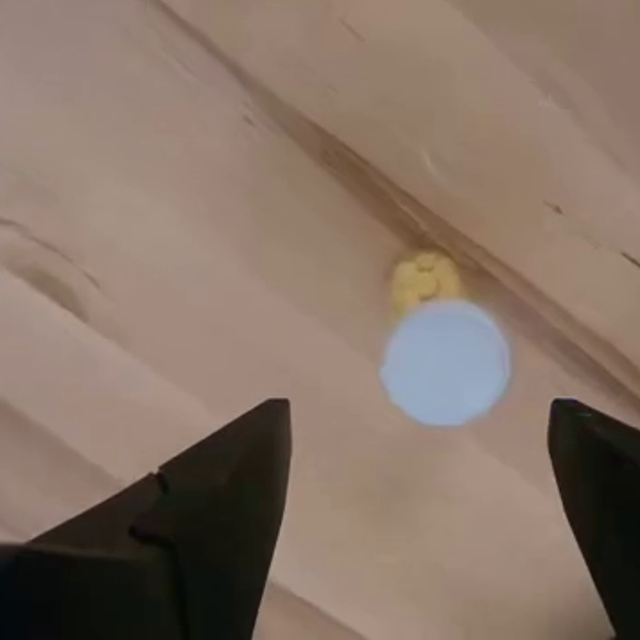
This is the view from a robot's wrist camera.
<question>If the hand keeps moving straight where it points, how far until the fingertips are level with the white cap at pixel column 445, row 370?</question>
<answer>0.4 inches.</answer>
